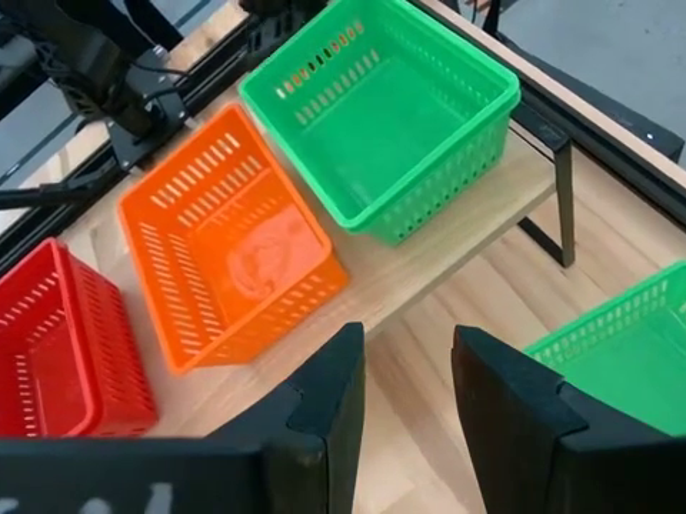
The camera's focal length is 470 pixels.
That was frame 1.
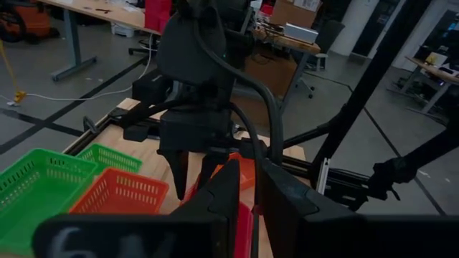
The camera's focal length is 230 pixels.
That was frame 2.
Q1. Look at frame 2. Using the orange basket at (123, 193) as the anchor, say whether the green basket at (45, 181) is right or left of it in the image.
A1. left

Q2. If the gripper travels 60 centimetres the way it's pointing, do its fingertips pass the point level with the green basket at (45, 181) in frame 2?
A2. yes

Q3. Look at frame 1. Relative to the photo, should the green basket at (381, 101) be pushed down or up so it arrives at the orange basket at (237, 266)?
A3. down

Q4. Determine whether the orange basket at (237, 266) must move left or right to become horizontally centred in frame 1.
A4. right

